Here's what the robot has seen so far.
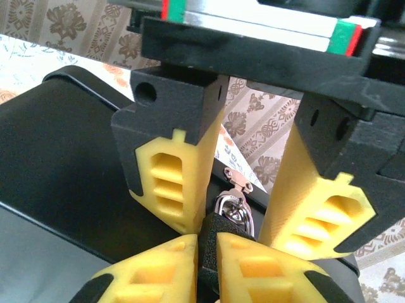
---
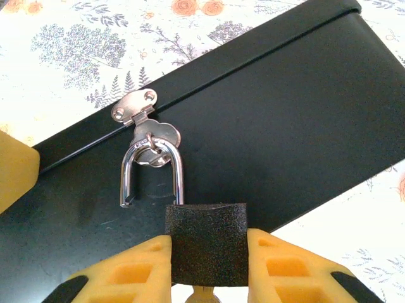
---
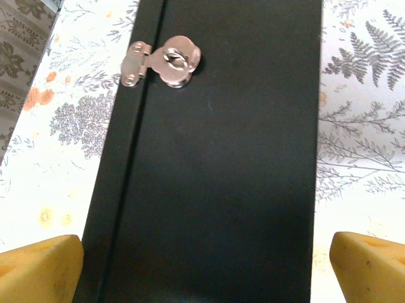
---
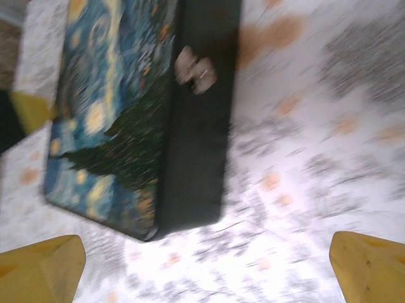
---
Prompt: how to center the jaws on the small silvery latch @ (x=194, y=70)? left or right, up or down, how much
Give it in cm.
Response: left by 0.7 centimeters, up by 4.9 centimeters

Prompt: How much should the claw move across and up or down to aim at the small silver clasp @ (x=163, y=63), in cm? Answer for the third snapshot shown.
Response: left by 1.8 centimeters, up by 6.1 centimeters

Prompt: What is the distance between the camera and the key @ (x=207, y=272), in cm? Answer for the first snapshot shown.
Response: 8.7 centimeters

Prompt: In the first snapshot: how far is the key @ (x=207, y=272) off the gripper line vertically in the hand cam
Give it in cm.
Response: down by 0.4 centimeters

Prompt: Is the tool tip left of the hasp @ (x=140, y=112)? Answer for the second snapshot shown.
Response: no

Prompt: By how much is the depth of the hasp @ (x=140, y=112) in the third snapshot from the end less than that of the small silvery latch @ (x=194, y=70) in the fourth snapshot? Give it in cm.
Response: 5.6 centimeters

